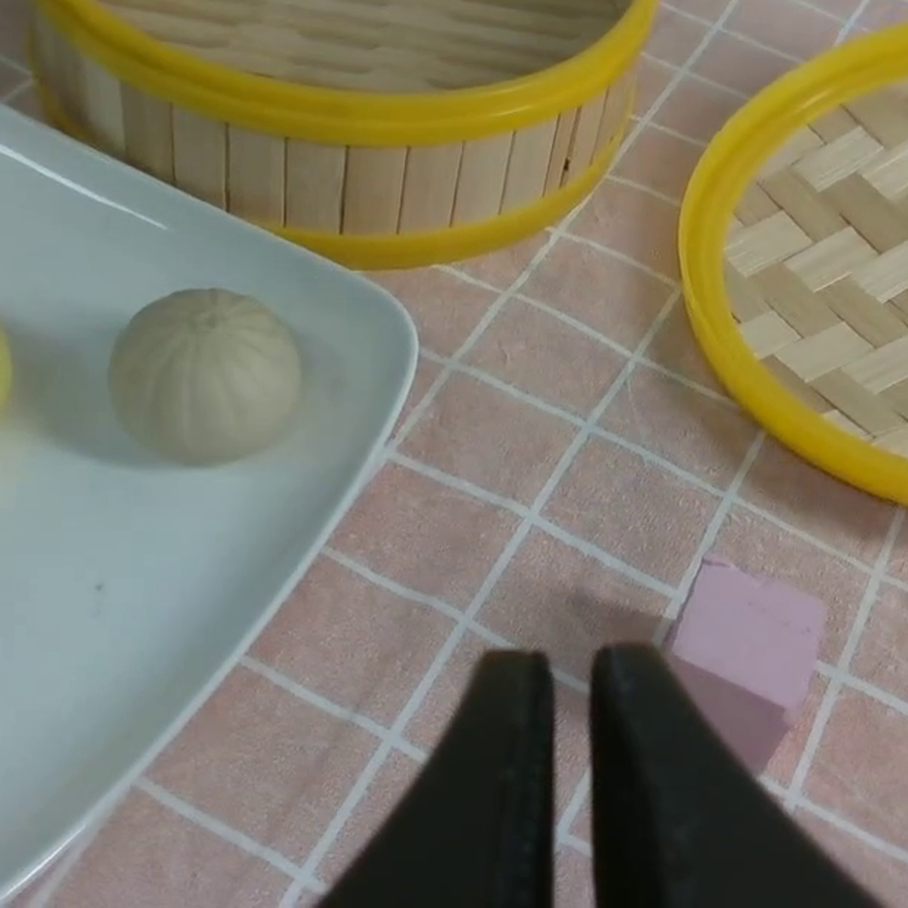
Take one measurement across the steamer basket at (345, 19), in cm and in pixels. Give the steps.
Actual size ≈ 20.3 cm
Edges: (33, 58), (636, 58)
Apparent size = 636 − 33 = 603 px
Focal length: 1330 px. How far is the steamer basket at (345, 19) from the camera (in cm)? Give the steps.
Depth = focal length × actual size ÷ apparent size = 1330 × 20.3 ÷ 603 = 44.8 cm
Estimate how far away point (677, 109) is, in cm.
53.4
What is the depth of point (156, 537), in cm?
36.2
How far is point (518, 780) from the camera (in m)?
0.091
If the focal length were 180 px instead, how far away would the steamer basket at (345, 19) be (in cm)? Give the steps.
Depth = focal length × actual size ÷ apparent size = 180 × 20.3 ÷ 603 = 6.1 cm
